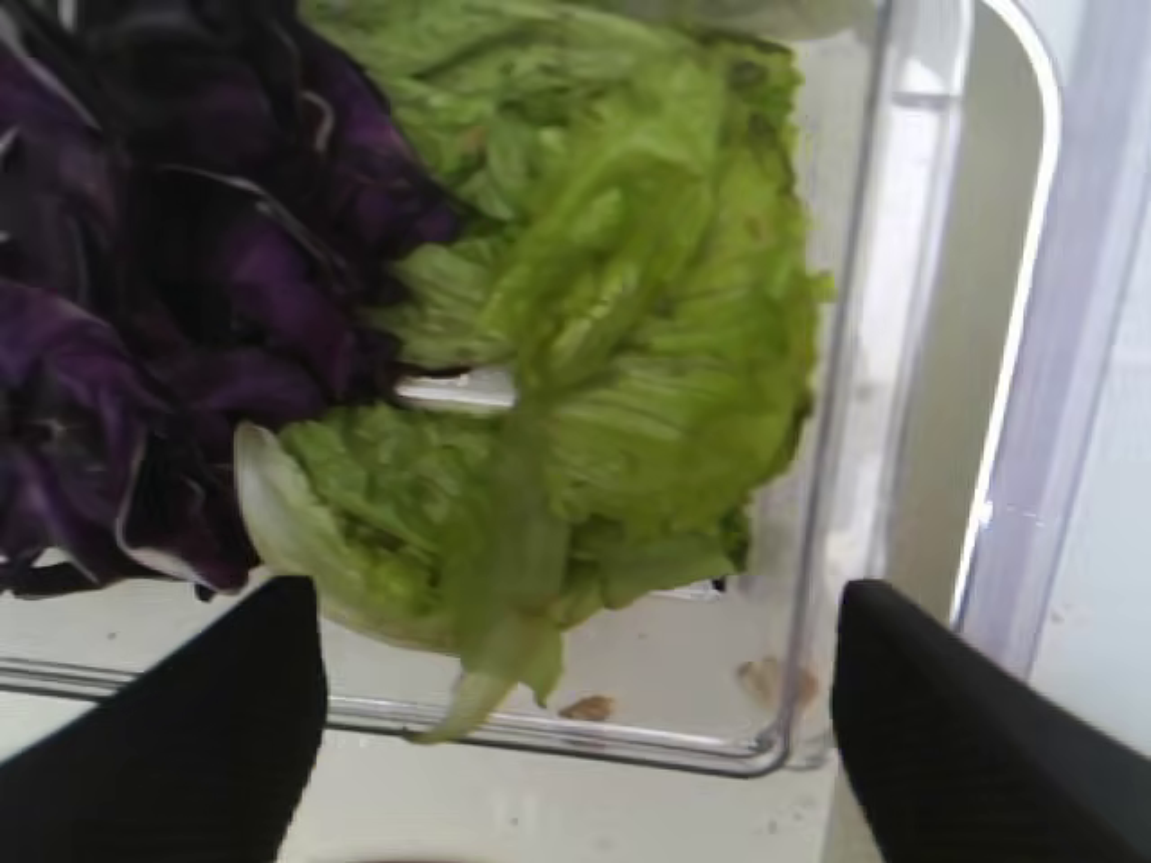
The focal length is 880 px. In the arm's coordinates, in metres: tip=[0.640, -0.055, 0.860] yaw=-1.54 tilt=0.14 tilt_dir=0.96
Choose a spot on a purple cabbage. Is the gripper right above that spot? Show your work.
Purple cabbage: at (164, 270)
Spot straight below the gripper: (606, 504)
Offset right in the picture: about -0.083 m
Offset up in the picture: about 0.042 m
Picture right, in the arm's axes = (cos(yaw), sin(yaw)) = (cos(-1.54), sin(-1.54)) = (0.031, -1.000)
Picture up, in the arm's axes = (-sin(yaw), cos(yaw)) = (1.000, 0.031)
Move = offset right * picture right + offset up * picture up = -0.083 * (0.031, -1.000) + 0.042 * (1.000, 0.031) = (0.039, 0.084) m
Goal = tip + move = (0.640, -0.055) + (0.039, 0.084) = (0.679, 0.029) m
Distance to move = sqrt(0.039^2 + 0.084^2) = 0.093 m
Lined up (within 0.02 m)? 0.093 >= 0.02, so no
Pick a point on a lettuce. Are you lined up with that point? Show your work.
Lettuce: at (594, 344)
Spot straight below the gripper: (606, 504)
Offset right in the picture: about -0.004 m
Offset up in the picture: about 0.028 m
Picture right, in the arm's axes = (cos(yaw), sin(yaw)) = (cos(-1.54), sin(-1.54)) = (0.031, -1.000)
Picture up, in the arm's axes = (-sin(yaw), cos(yaw)) = (1.000, 0.031)
Move = offset right * picture right + offset up * picture up = -0.004 * (0.031, -1.000) + 0.028 * (1.000, 0.031) = (0.028, 0.005) m
Goal = tip + move = (0.640, -0.055) + (0.028, 0.005) = (0.668, -0.050) m
Distance to move = sqrt(0.028^2 + 0.005^2) = 0.028 m
Lined up (within 0.02 m)? 0.028 >= 0.02, so no
